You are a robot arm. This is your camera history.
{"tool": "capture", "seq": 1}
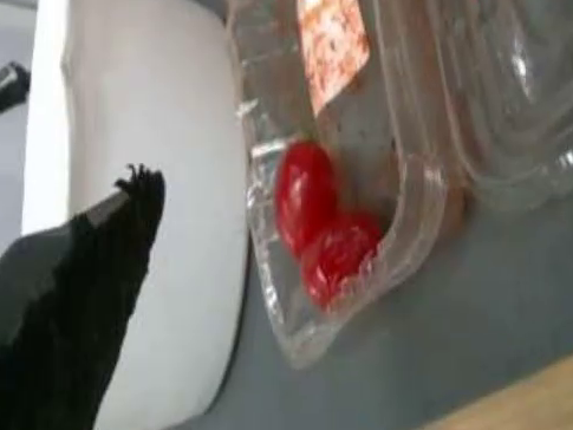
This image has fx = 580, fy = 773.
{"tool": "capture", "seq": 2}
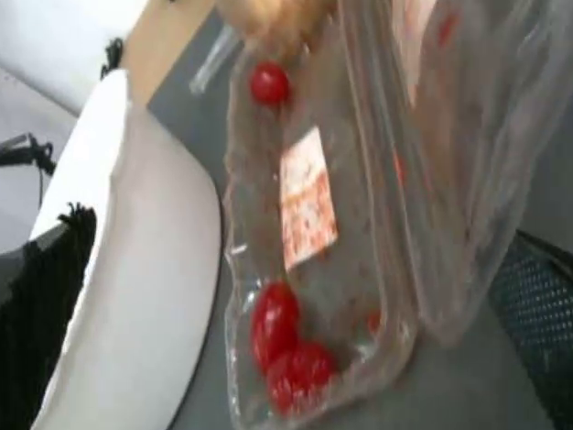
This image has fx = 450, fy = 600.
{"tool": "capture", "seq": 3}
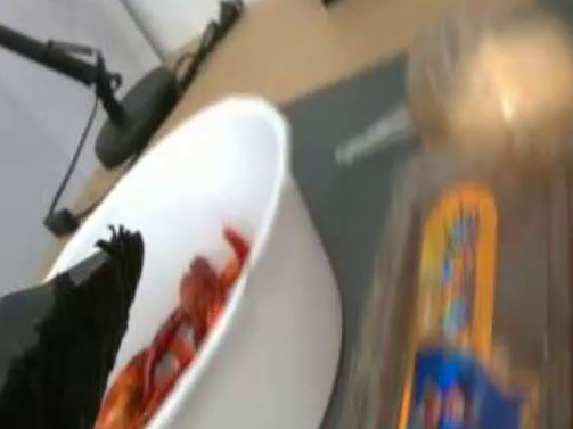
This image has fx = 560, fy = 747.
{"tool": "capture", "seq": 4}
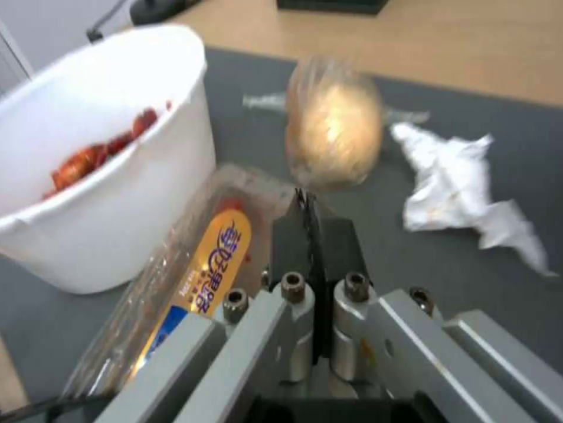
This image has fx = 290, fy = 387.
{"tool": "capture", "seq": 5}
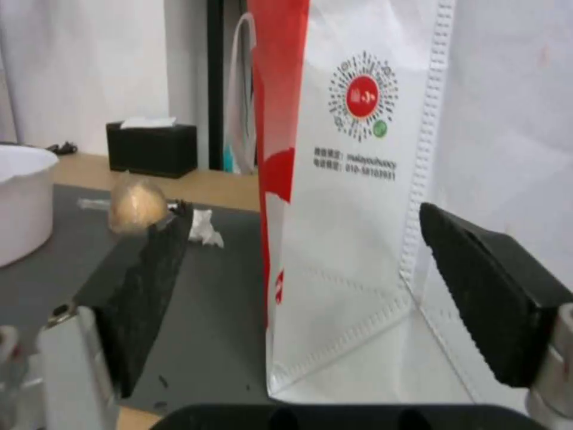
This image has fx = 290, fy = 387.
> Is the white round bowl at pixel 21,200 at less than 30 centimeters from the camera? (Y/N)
N
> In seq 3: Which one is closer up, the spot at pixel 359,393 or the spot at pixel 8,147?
the spot at pixel 359,393
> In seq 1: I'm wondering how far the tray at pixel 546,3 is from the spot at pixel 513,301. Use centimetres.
about 6.1 centimeters
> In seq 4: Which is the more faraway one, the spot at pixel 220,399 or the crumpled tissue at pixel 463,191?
the crumpled tissue at pixel 463,191
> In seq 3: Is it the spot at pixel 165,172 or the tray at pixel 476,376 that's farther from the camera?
the spot at pixel 165,172
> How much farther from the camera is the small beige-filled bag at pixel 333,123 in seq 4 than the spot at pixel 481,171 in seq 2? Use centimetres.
7.0 centimeters
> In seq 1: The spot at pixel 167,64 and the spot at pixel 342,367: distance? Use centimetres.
about 13.9 centimeters
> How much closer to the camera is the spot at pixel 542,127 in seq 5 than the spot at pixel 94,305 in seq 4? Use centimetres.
9.1 centimeters
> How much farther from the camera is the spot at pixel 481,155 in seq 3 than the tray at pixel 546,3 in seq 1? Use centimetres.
15.5 centimeters
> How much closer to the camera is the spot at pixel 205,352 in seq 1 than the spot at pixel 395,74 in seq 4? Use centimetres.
6.0 centimeters
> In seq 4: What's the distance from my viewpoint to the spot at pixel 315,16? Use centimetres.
about 50.3 centimeters
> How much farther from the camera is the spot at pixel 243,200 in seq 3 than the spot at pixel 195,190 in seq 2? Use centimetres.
7.3 centimeters
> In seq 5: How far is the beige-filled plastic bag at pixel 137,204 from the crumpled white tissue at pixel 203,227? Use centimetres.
about 12.0 centimeters
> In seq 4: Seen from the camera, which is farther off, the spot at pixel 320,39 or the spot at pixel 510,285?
the spot at pixel 320,39
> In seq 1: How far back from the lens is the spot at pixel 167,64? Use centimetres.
about 28.7 centimeters
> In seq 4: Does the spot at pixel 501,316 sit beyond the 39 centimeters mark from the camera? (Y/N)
N
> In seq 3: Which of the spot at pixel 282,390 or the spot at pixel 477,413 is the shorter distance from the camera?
the spot at pixel 477,413
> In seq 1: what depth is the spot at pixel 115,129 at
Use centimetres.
about 26.0 centimeters
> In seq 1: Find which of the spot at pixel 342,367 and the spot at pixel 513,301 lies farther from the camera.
the spot at pixel 342,367
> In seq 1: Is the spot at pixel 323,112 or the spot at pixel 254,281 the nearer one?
the spot at pixel 323,112
